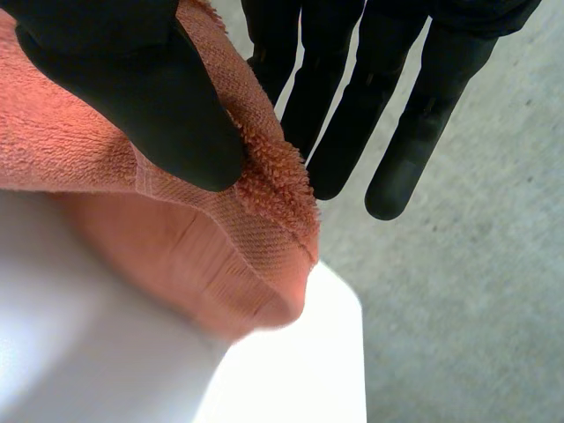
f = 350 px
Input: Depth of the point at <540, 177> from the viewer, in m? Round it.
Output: 0.61 metres
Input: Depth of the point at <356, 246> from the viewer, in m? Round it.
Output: 0.71 metres
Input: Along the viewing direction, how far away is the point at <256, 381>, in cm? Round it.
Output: 37 centimetres
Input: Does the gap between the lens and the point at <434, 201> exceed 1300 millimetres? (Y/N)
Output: N
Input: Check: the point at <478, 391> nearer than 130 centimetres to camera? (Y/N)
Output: Y
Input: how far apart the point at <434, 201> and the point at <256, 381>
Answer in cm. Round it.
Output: 47 centimetres
